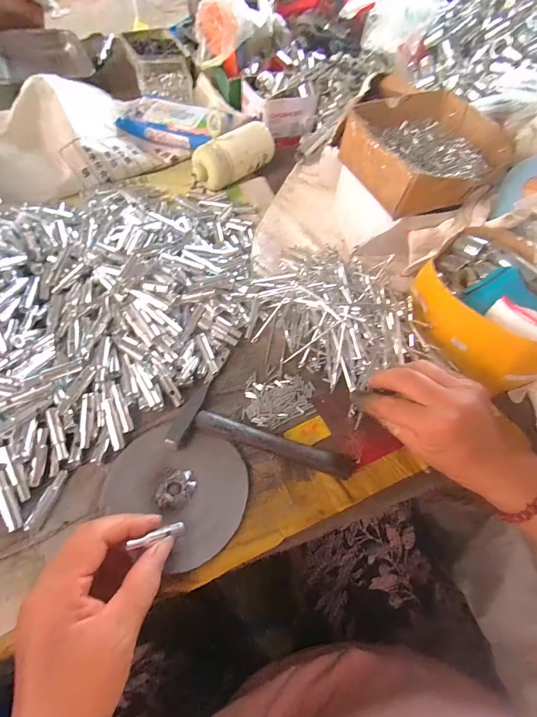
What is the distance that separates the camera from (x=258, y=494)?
31.7 cm

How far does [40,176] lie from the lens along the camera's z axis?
0.507 meters

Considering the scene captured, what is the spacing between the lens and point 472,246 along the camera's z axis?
39.7 cm

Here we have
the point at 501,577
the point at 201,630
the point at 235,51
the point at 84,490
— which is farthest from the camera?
the point at 235,51

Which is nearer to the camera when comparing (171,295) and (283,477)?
(283,477)

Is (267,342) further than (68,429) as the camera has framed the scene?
Yes

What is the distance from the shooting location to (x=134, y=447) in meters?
0.336

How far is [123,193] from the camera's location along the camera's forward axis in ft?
1.763

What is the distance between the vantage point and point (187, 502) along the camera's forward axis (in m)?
0.304

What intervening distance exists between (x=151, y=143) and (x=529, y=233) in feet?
1.966

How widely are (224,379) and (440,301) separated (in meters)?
0.251

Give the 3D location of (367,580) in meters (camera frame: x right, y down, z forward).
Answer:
(0.120, 0.266, 0.411)

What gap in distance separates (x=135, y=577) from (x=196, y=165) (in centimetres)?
55.4

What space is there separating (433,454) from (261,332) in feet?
0.749

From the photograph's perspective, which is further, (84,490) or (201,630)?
(201,630)

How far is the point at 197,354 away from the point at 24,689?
0.278m

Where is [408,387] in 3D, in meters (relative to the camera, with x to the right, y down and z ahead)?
(0.124, 0.026, 0.303)

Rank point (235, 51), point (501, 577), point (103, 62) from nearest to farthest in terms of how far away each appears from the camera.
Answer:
point (501, 577) < point (235, 51) < point (103, 62)

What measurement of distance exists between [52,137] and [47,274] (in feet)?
0.843

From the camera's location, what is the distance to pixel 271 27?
2.431 feet

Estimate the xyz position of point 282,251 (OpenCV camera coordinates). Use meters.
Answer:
(0.022, -0.160, 0.515)

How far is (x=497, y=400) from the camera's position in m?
0.378

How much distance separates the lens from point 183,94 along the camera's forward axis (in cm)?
72.7
